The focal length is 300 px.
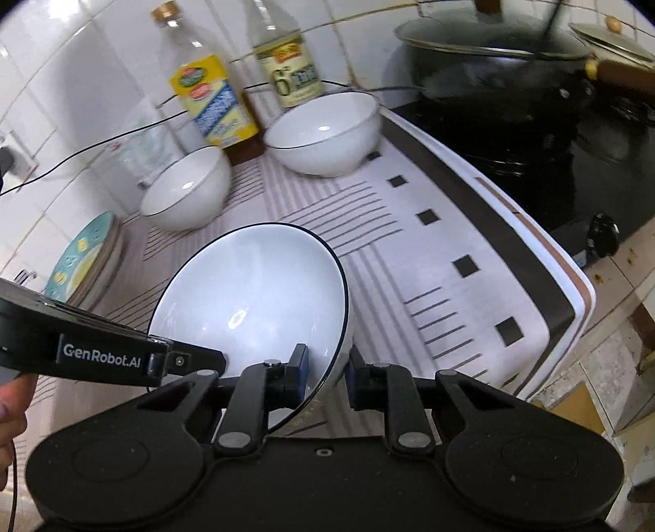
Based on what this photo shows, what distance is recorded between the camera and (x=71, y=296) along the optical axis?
282 millimetres

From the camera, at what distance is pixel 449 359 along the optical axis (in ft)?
0.53

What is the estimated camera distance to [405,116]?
417 millimetres

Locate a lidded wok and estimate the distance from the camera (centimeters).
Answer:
(491, 53), 18.6 centimeters

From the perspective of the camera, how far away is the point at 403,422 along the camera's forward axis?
63mm

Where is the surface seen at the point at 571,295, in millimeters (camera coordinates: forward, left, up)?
(151, -163, -7)

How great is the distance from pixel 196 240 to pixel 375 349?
24.0cm

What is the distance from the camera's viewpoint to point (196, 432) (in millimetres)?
66

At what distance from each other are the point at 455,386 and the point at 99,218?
536mm

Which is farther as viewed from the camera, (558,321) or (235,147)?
(235,147)

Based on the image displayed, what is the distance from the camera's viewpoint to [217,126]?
0.34 meters

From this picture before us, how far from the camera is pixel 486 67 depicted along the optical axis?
20.3cm

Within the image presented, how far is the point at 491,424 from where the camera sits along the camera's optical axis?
5.7 cm

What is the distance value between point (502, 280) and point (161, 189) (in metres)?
0.37

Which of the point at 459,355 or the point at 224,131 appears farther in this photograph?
the point at 224,131

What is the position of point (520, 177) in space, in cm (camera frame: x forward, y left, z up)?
(29.5, -23.7, 13.0)

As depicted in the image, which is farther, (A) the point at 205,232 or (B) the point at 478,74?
(A) the point at 205,232

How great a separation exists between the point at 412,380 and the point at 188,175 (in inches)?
14.35
